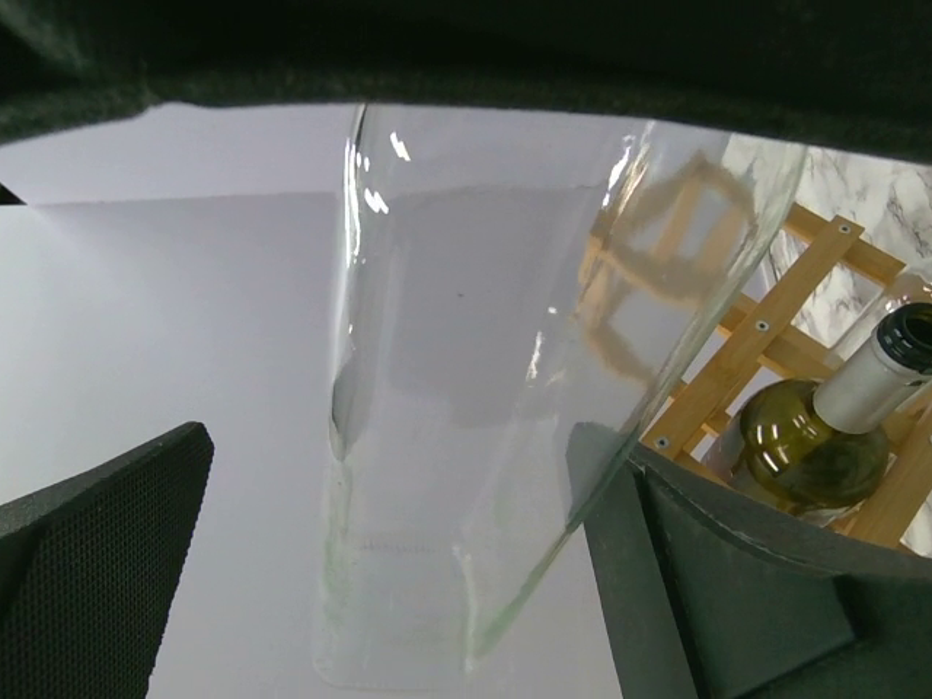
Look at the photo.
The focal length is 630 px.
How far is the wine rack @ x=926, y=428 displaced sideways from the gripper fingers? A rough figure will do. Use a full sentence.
In the left-right direction, the wine rack @ x=926, y=428 is displaced from the claw by 28 cm right.
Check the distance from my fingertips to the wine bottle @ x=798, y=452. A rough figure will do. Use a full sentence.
The wine bottle @ x=798, y=452 sits 27 cm from the gripper's fingertips.
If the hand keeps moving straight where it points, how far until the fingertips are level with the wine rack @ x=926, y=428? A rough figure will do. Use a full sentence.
Counting only the direction the gripper points, the wine rack @ x=926, y=428 is ahead of the jaw tips by 10 cm.
